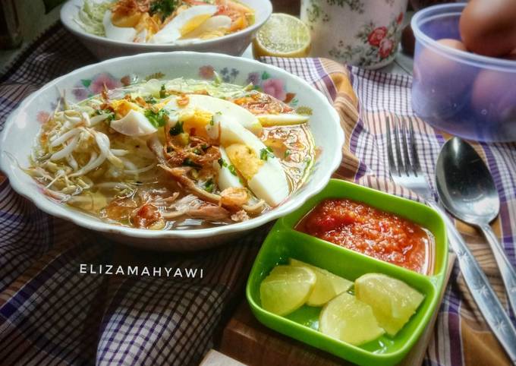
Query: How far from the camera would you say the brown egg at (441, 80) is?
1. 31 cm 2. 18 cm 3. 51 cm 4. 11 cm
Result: 3. 51 cm
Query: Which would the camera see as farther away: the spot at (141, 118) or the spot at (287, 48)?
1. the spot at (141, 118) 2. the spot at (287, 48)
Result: 2. the spot at (287, 48)
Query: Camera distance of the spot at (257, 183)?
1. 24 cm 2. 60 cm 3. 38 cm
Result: 3. 38 cm
